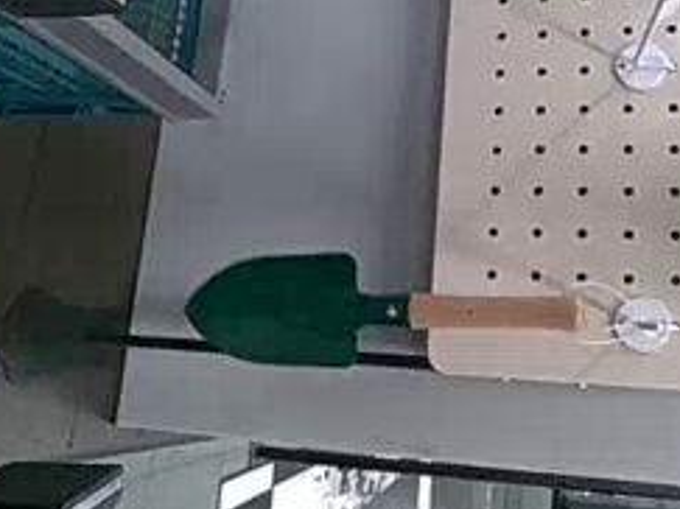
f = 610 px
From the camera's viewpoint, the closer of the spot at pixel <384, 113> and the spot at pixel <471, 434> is the spot at pixel <471, 434>.
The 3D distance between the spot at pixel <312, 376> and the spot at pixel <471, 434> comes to 12.5 centimetres.
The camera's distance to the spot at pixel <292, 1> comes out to 52.9 centimetres.
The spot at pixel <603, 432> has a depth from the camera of 38.6 centimetres.
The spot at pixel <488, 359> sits 38.2 centimetres from the camera.
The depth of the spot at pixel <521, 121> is 40.4 centimetres.
